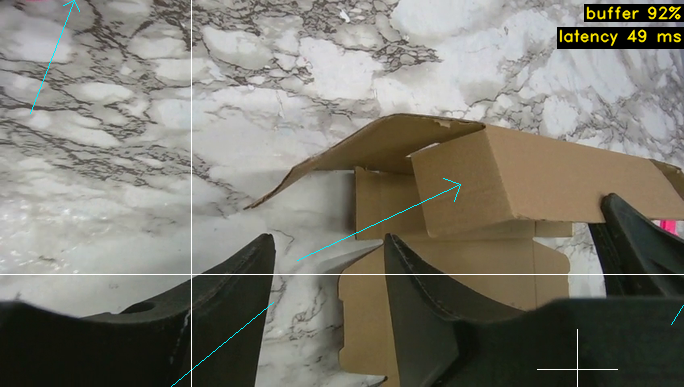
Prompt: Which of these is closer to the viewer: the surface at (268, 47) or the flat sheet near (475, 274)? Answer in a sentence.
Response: Of the surface at (268, 47) and the flat sheet near (475, 274), the one in front from the camera's view is the surface at (268, 47).

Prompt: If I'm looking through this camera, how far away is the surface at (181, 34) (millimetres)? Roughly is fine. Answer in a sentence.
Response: Measured from the camera, the surface at (181, 34) is 189 millimeters away.

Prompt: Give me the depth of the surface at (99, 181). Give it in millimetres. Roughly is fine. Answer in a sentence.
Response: The estimated depth of the surface at (99, 181) from the camera is 165 millimeters.

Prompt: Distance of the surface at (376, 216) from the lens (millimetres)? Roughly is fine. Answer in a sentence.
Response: The surface at (376, 216) appears at a camera distance of 238 millimeters.

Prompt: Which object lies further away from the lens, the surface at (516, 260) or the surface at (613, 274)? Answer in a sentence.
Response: In terms of distance to the camera, between the surface at (516, 260) and the surface at (613, 274) the larger belongs to the surface at (516, 260).

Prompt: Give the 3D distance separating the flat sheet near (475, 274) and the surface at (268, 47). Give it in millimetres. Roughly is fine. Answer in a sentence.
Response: From the flat sheet near (475, 274) to the surface at (268, 47) it is 228 millimeters.

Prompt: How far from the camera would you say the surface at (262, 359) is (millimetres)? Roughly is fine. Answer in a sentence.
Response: In this image, the depth of the surface at (262, 359) is roughly 195 millimeters.

